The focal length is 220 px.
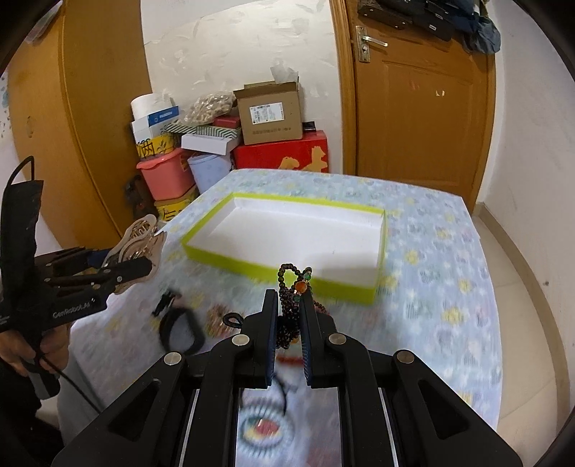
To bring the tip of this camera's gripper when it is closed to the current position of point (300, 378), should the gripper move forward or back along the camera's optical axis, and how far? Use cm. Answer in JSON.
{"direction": "forward", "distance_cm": 4.9}

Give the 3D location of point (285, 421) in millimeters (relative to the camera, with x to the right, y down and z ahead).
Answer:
(0, 158, 147)

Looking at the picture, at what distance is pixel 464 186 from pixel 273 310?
1.44 meters

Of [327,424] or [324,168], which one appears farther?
[324,168]

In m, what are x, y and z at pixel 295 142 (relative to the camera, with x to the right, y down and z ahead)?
(0.036, -0.400, 0.833)

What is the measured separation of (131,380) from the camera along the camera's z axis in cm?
17.1

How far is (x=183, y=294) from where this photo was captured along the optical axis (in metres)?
0.27

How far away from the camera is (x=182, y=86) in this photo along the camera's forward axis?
0.81 m

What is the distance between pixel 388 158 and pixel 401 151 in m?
0.08

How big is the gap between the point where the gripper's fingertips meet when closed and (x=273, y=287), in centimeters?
14.0

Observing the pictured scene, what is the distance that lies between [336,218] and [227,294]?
0.666 ft

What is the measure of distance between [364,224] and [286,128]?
25.68 inches

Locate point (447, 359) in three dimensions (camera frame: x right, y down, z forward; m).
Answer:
(0.166, 0.123, 0.158)

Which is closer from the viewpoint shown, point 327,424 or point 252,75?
point 327,424

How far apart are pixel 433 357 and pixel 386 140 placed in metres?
1.00

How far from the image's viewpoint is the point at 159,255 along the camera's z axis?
201mm

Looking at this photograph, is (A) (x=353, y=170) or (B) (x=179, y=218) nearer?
(B) (x=179, y=218)

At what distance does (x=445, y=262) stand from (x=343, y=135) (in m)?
0.86

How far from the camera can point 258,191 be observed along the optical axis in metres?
0.47

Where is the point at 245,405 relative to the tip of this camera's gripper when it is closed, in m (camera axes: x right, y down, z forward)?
(-0.039, 0.115, 0.032)

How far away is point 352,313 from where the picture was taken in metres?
0.23

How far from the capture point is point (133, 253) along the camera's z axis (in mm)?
183

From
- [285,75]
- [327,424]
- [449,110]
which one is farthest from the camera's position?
[449,110]

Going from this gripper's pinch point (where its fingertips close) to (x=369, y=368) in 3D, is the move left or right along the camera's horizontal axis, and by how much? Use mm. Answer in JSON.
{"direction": "right", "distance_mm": 24}

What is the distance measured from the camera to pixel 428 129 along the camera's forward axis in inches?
32.10

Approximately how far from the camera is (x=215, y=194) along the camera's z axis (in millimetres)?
484

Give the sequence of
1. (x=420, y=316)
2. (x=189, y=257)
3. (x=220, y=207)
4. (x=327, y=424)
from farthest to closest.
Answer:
1. (x=220, y=207)
2. (x=189, y=257)
3. (x=420, y=316)
4. (x=327, y=424)
